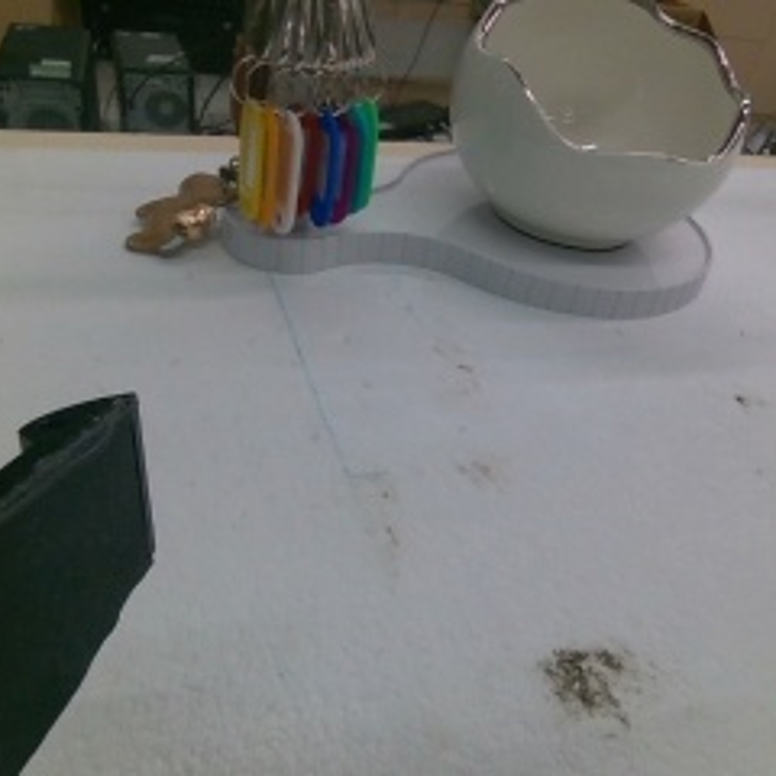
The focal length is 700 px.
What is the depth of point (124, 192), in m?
0.34
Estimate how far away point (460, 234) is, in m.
0.33
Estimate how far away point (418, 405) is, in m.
0.25
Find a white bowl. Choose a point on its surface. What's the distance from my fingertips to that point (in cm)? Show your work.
Where the fingertips would meet: pixel (468, 426), depth ≈ 11.2 cm
White bowl: pixel (603, 105), depth ≈ 37.3 cm
Ahead = object depth - fingertip depth = 37.3 - 11.2 = 26.1 cm
Right of the fingertips ≈ 9.7 cm
Down from the fingertips ≈ -15.6 cm
Total distance = √(ahead² + right² + down²) = √(26.1² + 9.7² + (-15.6)²) = 31.9 cm
